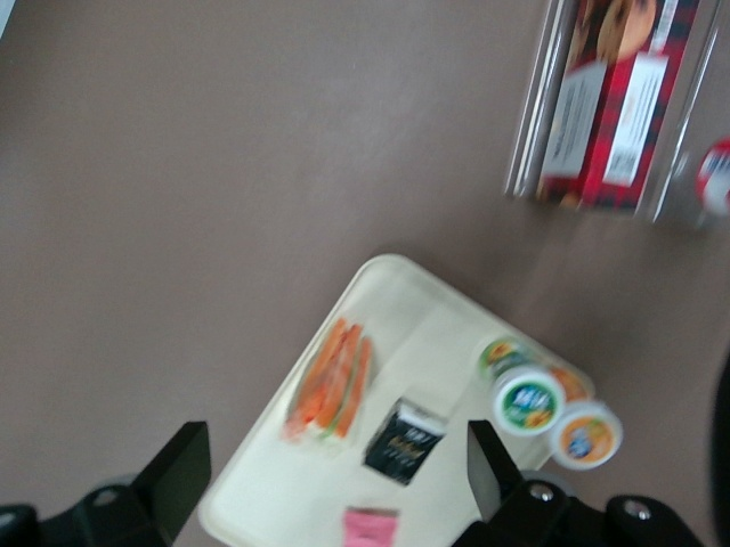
Looking through the camera, the sandwich at (331, 383) is about 14.3 in away.
Depth comparison of the surface at (520, 388) and the cream tray at (265, 490): the farther is the cream tray at (265, 490).
Seen from the camera, the surface at (662, 527) lies at a depth of 3.3 in.
Given the surface at (602, 145) and the surface at (338, 275), the farther one from the lens is the surface at (338, 275).
In this image, the depth of the surface at (432, 261) is roughly 16.2 in.
Of the surface at (333, 419) and the surface at (243, 354), the one sitting further away is the surface at (243, 354).
